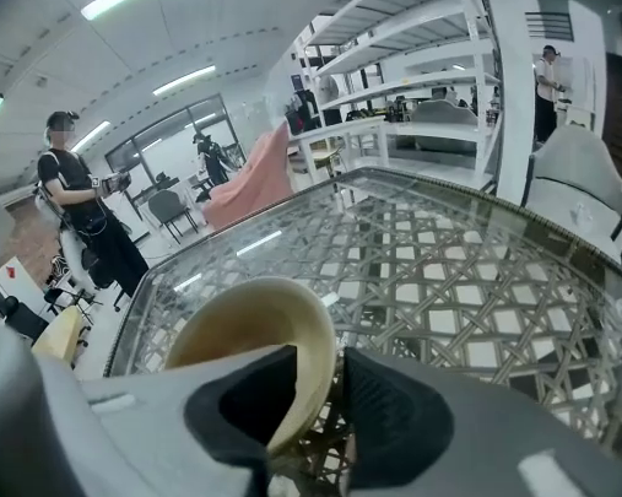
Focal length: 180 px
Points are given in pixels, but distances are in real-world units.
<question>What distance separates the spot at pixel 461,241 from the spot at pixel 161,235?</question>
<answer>136.5 inches.</answer>
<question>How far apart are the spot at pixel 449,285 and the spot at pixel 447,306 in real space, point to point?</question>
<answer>1.0 inches.</answer>
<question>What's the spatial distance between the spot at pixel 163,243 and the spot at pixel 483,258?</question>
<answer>158.3 inches.</answer>
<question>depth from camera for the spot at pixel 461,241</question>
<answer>7.2 inches.</answer>
